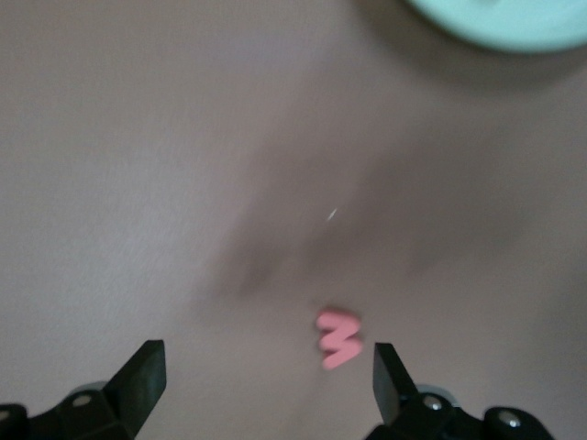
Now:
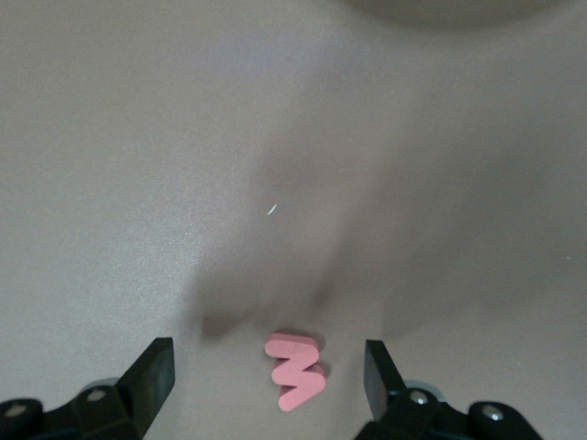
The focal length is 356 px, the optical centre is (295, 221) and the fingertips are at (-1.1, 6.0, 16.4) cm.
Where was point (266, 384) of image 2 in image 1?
[311, 349]
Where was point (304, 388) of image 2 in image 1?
[344, 352]
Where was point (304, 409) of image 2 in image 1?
[344, 369]
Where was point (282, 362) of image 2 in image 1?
[329, 333]
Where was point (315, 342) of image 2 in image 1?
[354, 318]
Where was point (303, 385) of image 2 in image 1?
[343, 350]
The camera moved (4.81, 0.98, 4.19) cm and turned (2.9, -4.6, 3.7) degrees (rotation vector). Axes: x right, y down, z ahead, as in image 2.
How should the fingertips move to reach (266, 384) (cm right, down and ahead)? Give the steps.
Match in image 1: (311, 349)
Lens distortion: small
With the camera's turn undone = (311, 349) rotated by (-2.9, 4.6, -3.7) degrees = (349, 369)
Shift in x = 349 − 266 = 83 px
Pixels from centre = 349 − 295 = 54 px
Depth = (focal length × move right − pixels from centre × move ahead) / shift = (356 × 4.81 − 54 × 4.19) / 83 = (1712.36 − 226.26) / 83 = 1486.1 / 83 = 17.9 cm
Right of the camera = (x − centre x) × depth / focal length = (266 − 295) × 17.9 / 356 = -1.5 cm
Down from the camera = (y − centre y) × depth / focal length = (384 − 221) × 17.9 / 356 = 8.2 cm
Offset = (right, down, depth) − fingertips = (-1.5, 8.2, 17.9) − (-1.1, 6.0, 16.4) = (-0.4, 2.2, 1.5) cm
Between the fingers? no
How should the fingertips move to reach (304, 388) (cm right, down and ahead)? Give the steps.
Match in image 1: (344, 352)
Lens distortion: small
With the camera's turn undone = (344, 352) rotated by (-2.9, 4.6, -3.7) degrees = (384, 371)
Shift in x = 384 − 304 = 80 px
Pixels from centre = 384 − 295 = 89 px
Depth = (focal length × move right − pixels from centre × move ahead) / shift = (356 × 4.81 − 89 × 4.19) / 80 = (1712.36 − 372.91) / 80 = 1339.45 / 80 = 16.7 cm
Right of the camera = (x − centre x) × depth / focal length = (304 − 295) × 16.7 / 356 = 0.4 cm
Down from the camera = (y − centre y) × depth / focal length = (388 − 221) × 16.7 / 356 = 7.8 cm
Offset = (right, down, depth) − fingertips = (0.4, 7.8, 16.7) − (-1.1, 6.0, 16.4) = (1.5, 1.8, 0.3) cm
Between the fingers? no
